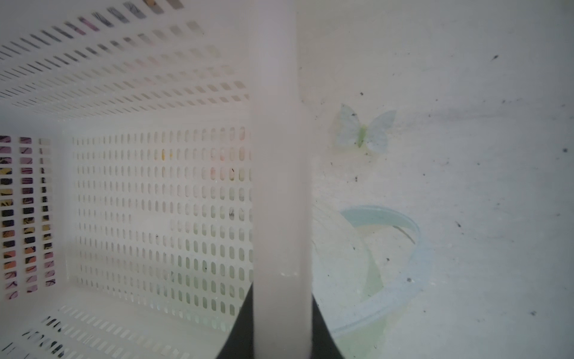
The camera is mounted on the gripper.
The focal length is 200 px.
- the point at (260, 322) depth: 61 mm
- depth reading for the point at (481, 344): 140 mm
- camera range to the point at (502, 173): 134 mm
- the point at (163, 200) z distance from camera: 198 mm
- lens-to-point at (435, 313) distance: 148 mm
